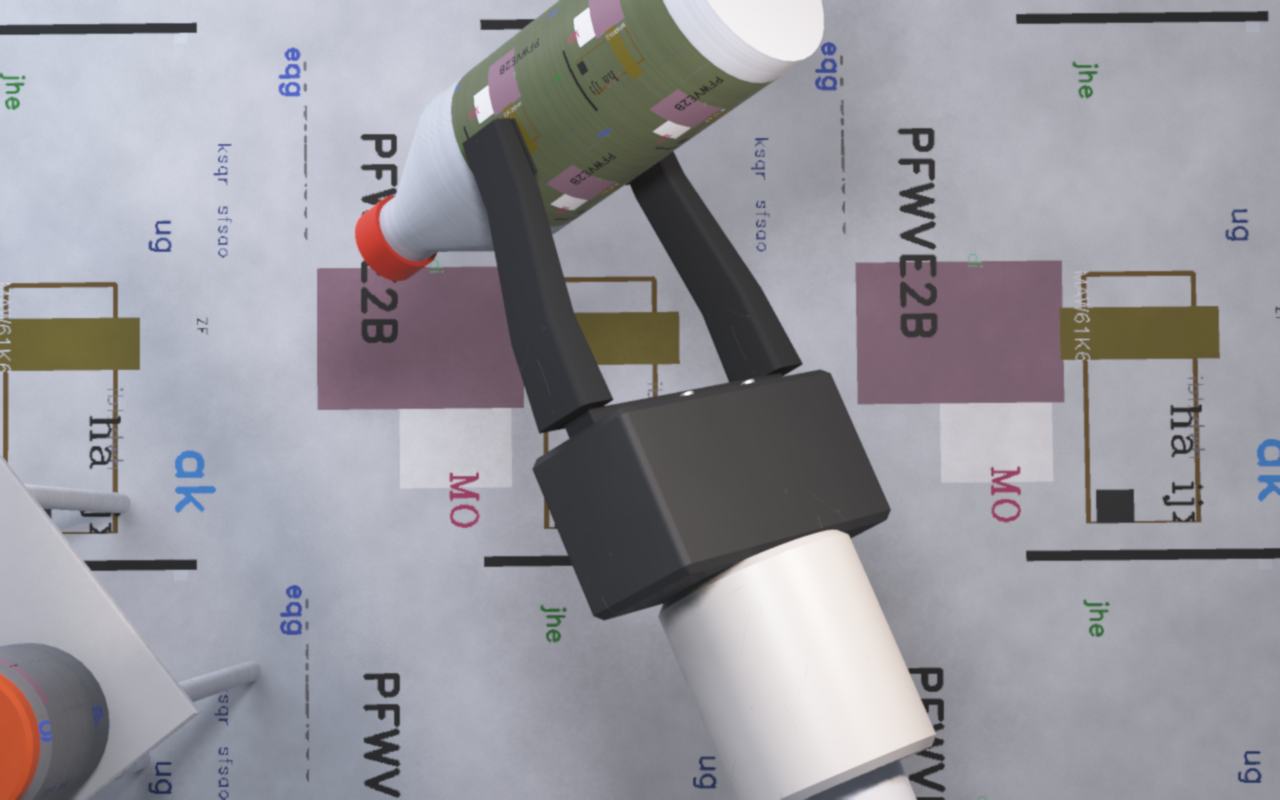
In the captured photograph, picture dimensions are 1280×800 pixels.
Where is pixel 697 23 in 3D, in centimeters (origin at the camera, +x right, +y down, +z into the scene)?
(1.9, -12.2, 83.6)

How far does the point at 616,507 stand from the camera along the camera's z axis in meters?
0.845

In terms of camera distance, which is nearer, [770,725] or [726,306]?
[770,725]

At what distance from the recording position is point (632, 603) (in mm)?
849

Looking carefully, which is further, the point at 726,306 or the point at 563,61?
the point at 726,306

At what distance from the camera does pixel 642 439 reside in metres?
0.839

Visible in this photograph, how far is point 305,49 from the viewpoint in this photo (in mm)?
1303

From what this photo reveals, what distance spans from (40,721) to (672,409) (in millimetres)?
269

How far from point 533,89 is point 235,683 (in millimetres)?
434

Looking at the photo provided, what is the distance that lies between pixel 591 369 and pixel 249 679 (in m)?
0.457

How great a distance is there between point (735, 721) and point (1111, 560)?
0.480m

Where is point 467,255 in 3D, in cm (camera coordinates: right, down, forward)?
(-8.7, -7.3, 129.7)

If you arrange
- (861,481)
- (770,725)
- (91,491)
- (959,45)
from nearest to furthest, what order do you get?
(770,725)
(861,481)
(91,491)
(959,45)

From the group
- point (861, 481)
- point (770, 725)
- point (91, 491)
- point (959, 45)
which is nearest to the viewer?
point (770, 725)

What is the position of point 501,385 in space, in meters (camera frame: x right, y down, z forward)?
(-0.070, -0.007, 1.293)

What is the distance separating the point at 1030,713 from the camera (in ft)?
4.211

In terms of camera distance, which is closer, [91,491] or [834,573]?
[834,573]

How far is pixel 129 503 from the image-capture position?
4.226 ft

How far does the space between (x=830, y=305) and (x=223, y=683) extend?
14.09 inches

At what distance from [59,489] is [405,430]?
0.207 m

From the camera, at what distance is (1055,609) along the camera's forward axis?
1286 millimetres

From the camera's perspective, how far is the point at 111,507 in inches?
49.16

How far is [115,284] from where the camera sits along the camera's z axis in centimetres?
129.7
